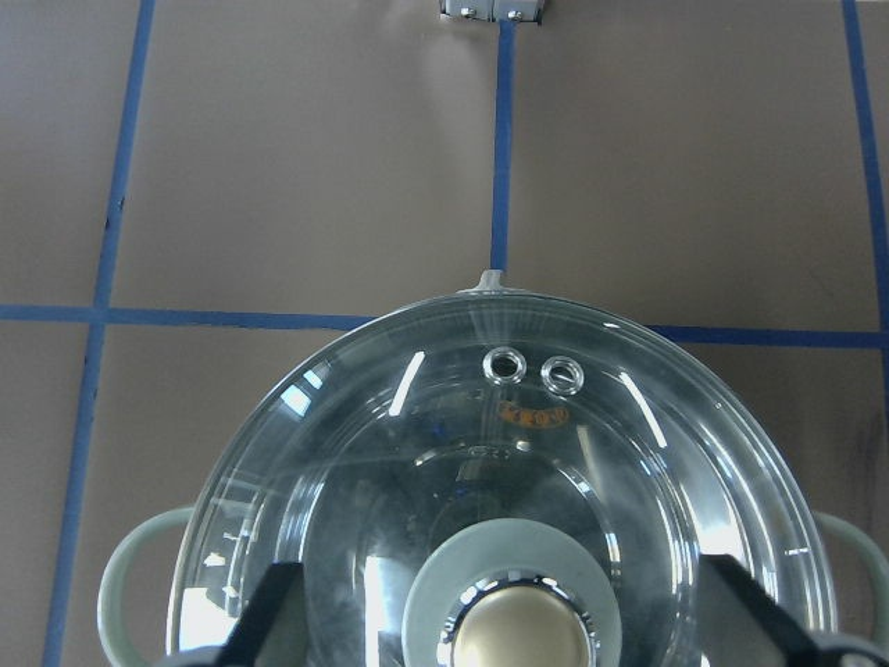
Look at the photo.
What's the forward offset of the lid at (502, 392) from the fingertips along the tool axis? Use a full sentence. The axial distance from the jaws to the lid is 126 mm.
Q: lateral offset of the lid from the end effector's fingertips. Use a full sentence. Compared with the fingertips, the lid sits off to the side by 12 mm right.
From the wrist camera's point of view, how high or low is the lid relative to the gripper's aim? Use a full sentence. In the gripper's frame, the lid sits relative to its pointing line, up or down, at 21 mm up.
